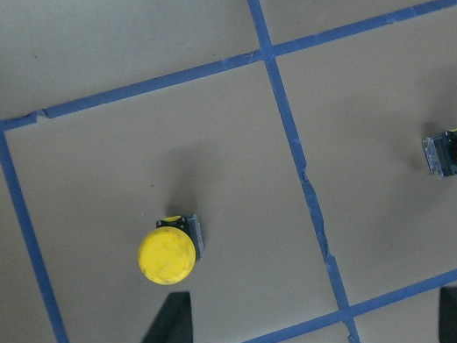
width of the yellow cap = 38 mm
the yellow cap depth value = 277 mm
